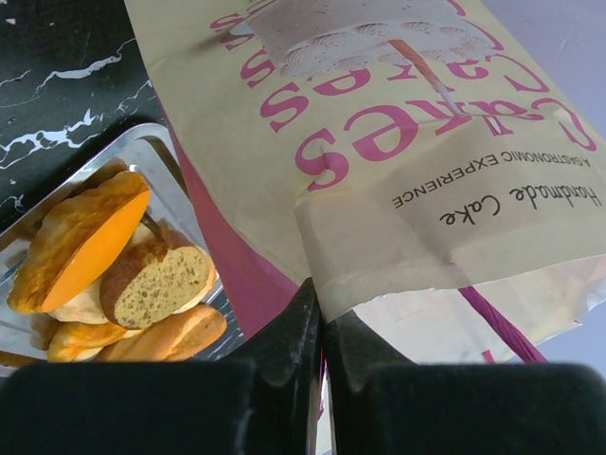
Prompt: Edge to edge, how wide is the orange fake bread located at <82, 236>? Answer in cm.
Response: Best guess: 6.4 centimeters.

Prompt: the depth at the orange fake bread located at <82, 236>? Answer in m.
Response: Maybe 0.304 meters.

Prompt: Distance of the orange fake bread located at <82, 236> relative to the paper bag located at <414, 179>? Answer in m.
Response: Looks like 0.269 meters.

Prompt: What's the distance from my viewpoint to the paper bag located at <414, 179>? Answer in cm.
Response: That's 14.3 centimeters.

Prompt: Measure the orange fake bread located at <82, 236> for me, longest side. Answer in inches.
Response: Estimated 5.4 inches.

